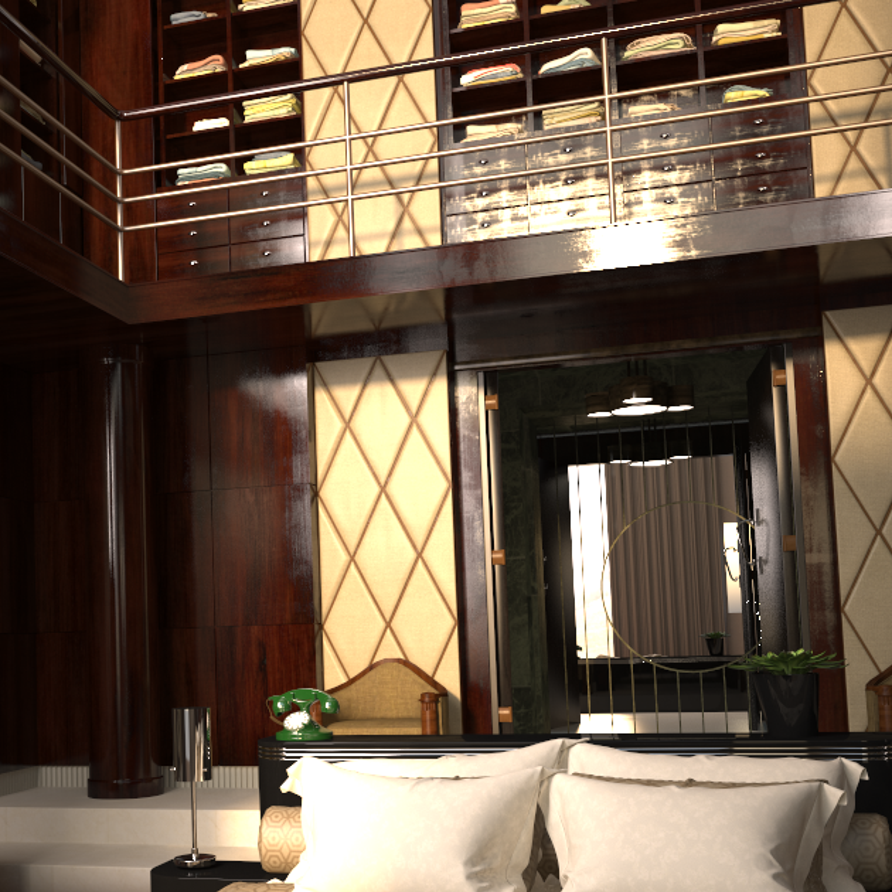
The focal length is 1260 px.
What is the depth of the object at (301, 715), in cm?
332.6
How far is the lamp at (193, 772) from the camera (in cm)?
314.5
